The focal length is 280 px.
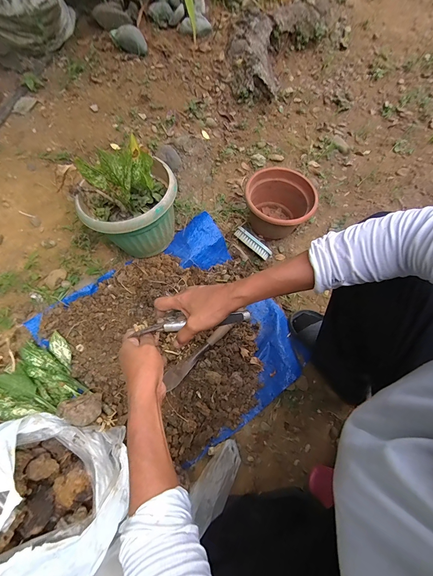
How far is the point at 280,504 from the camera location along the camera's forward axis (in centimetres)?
56.8

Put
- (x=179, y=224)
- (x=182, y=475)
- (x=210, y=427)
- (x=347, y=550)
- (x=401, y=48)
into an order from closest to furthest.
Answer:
(x=347, y=550)
(x=182, y=475)
(x=210, y=427)
(x=179, y=224)
(x=401, y=48)

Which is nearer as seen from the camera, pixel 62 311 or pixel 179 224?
pixel 62 311

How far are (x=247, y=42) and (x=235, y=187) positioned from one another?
534mm

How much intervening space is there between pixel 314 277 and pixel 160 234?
452mm

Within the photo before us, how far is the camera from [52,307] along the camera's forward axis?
0.688m

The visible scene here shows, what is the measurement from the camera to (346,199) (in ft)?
2.982

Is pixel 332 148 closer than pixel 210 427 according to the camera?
No

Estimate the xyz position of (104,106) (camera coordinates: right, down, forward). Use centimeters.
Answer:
(-35.5, -57.7, 88.8)

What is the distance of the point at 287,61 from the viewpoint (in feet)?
3.709

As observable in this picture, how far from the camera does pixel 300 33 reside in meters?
1.112

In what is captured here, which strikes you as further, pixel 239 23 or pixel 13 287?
pixel 239 23

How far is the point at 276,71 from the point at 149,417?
1301mm

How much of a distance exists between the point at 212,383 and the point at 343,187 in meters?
0.770

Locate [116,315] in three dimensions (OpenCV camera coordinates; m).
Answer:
(-0.250, 0.069, 0.691)

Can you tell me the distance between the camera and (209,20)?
1022 mm

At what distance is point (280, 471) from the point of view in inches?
25.14

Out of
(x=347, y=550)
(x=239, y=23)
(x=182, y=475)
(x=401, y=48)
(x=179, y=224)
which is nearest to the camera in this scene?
(x=347, y=550)

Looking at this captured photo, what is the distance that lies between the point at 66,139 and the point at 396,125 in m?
1.184

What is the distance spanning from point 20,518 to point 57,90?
112.1 centimetres

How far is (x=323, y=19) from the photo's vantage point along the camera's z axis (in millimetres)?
1135

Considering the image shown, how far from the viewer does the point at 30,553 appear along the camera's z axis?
43.9 cm

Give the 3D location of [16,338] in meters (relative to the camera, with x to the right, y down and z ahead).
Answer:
(-0.490, 0.125, 0.679)
